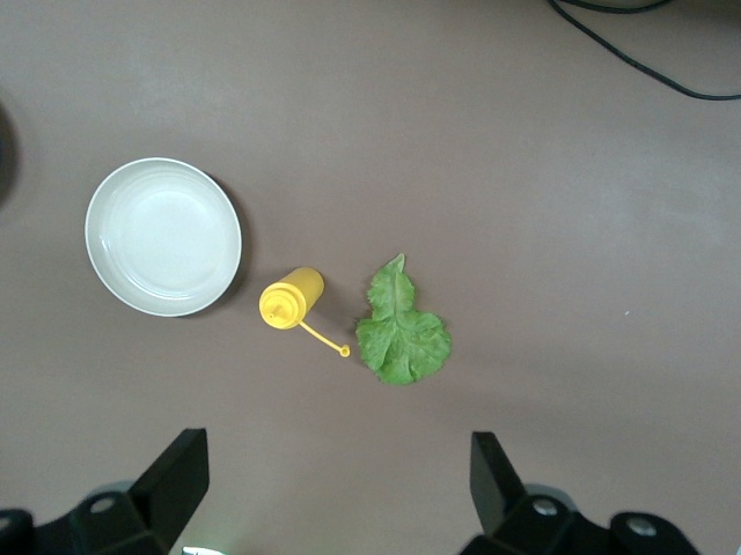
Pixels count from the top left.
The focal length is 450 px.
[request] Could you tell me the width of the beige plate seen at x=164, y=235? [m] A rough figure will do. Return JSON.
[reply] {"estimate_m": 0.20}
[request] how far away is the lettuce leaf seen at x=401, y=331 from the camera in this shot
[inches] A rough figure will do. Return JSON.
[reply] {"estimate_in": 23}
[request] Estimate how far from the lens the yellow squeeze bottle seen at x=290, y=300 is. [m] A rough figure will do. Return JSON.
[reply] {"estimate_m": 0.43}
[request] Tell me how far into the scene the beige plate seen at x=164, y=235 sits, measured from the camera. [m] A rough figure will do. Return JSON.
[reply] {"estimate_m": 0.57}
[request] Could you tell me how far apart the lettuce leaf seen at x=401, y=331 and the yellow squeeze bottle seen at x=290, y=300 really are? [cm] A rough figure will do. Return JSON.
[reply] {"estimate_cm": 19}
